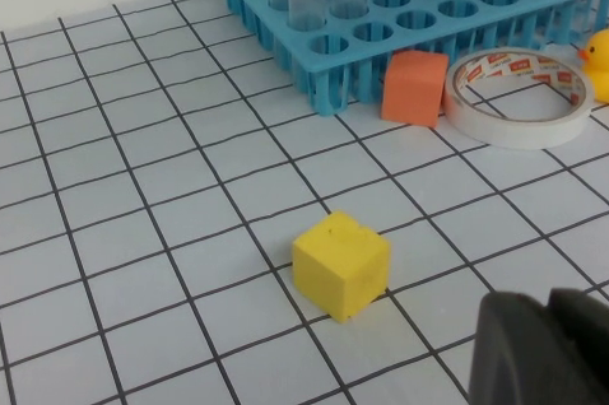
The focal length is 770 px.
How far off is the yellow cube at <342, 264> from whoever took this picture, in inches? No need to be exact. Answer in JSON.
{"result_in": 15}

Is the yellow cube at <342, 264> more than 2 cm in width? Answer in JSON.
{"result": true}

